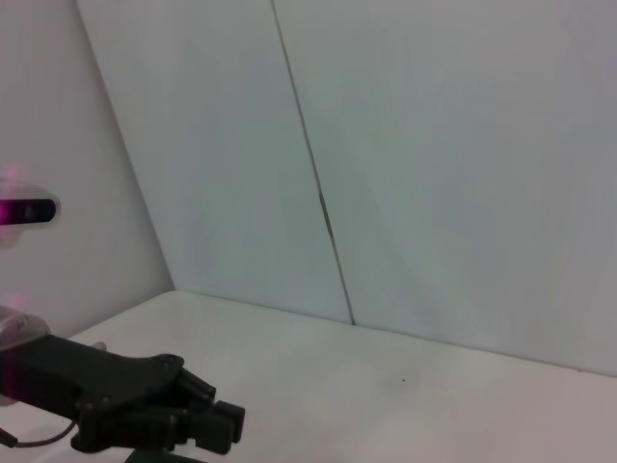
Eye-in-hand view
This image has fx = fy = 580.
depth to the spot at (65, 177) = 86.7 centimetres.
lens-to-spot at (134, 155) distance = 90.7 centimetres.
the spot at (534, 440) → the spot at (265, 97) length = 43.2 centimetres.
